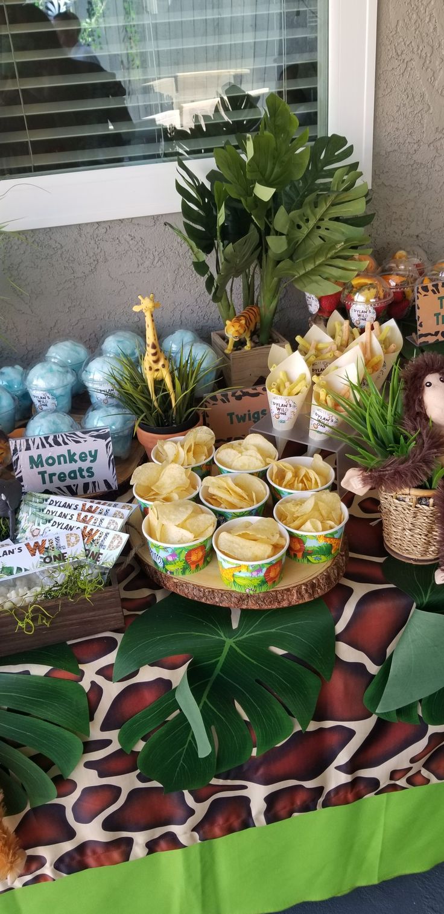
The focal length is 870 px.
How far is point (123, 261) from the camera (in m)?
2.158
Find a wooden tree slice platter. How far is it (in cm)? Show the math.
Location: (222, 595)
Edge pixels: (142, 564), (333, 586)
Apparent span = √((333 − 142)² + (586 − 564)²) = 192 px
True span ≈ 33.8 cm
Depth = focal length × true span / apparent span = 870 × 33.8 / 192 = 153.2 cm
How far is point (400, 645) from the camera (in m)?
1.531
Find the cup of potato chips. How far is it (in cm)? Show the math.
Location: (251, 553)
Edge pixels: (247, 592), (255, 517)
Apparent span = √((255 − 247)² + (592 − 517)²) = 75 px
True span ≈ 12.8 cm
Depth = focal length × true span / apparent span = 870 × 12.8 / 75 = 148.5 cm
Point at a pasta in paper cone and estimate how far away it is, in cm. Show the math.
Location: (333, 387)
Edge pixels: (312, 436), (358, 348)
Apparent span = √((358 − 312)² + (436 − 348)²) = 99 px
True span ≈ 19.5 cm
Depth = focal length × true span / apparent span = 870 × 19.5 / 99 = 171.4 cm
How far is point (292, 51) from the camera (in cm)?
208.2
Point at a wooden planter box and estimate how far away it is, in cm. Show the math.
Location: (243, 360)
Edge pixels: (220, 360), (287, 341)
Apparent span = √((287 − 220)² + (360 − 341)²) = 70 px
True span ≈ 15.8 cm
Depth = focal length × true span / apparent span = 870 × 15.8 / 70 = 196.4 cm
